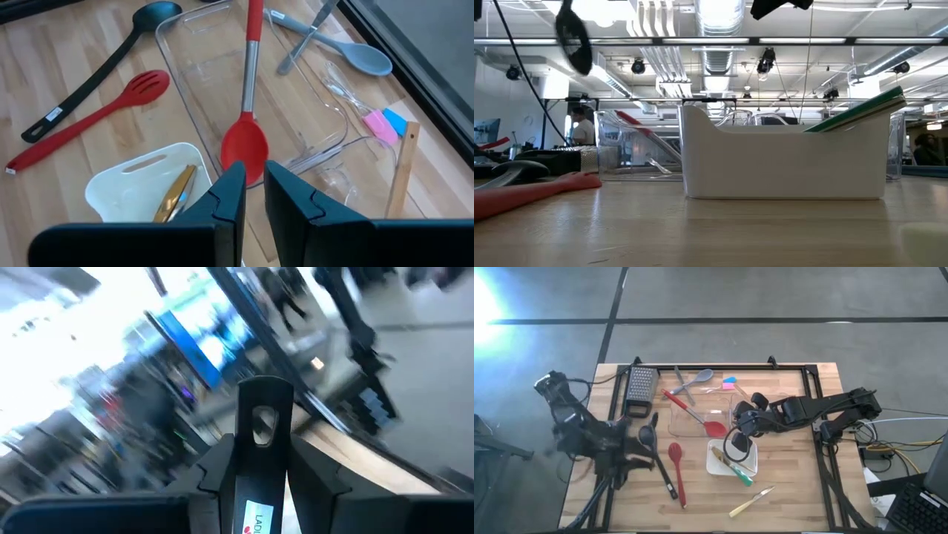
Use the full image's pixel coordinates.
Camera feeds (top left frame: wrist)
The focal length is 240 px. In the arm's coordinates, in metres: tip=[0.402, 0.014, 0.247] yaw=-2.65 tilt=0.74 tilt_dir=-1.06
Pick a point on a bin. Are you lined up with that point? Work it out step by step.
Bin: at (318, 111)
Spot straight below the gripper: (245, 211)
Gap right in the picture ≈ 0.125 m
Gap up in the picture ≈ 0.161 m
Picture right, in the arm's axes = (cos(yaw), sin(yaw)) = (cos(-2.65), sin(-2.65)) = (-0.882, -0.472)
Picture up, in the arm's axes = (-sin(yaw), cos(yaw)) = (0.472, -0.882)
Move = gap right × picture right + gap up × picture up = 0.125 × (-0.882, -0.472) + 0.161 × (0.472, -0.882) = (-0.034, -0.201) m
Goal = tip + move = (0.402, 0.014) + (-0.034, -0.201) = (0.368, -0.187) m
Distance to move = √((-0.034)² + (-0.201)²) = 0.204 m
Lined up (within 0.02 m)? 0.204 ≥ 0.02, so no
